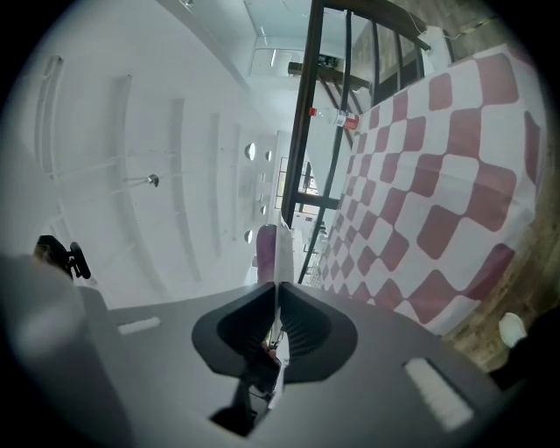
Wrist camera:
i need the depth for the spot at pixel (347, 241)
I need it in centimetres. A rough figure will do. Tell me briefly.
Approximately 51cm.
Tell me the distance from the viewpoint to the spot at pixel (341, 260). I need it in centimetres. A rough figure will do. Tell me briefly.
Roughly 53cm.
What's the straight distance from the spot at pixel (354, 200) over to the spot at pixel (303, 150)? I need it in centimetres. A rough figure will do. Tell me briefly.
Close to 36cm.
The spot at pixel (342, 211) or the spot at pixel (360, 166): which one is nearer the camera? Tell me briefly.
The nearer one is the spot at pixel (360, 166).
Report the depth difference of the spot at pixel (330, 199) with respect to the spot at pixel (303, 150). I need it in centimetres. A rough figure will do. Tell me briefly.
The spot at pixel (330, 199) is farther by 12cm.
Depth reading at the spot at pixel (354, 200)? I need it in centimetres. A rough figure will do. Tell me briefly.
I'd say 50cm.
